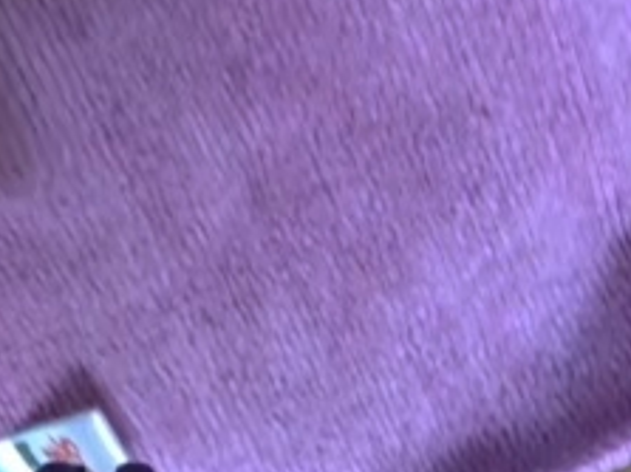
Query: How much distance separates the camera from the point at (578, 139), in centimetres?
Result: 16.8 cm.
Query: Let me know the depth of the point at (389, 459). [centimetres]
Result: Around 17.0 cm.
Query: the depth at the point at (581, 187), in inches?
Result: 6.7 in, roughly.
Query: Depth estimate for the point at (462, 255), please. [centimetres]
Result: About 16.5 cm.
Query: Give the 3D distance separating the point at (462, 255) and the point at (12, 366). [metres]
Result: ~0.077 m
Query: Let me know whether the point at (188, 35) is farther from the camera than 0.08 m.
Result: Yes
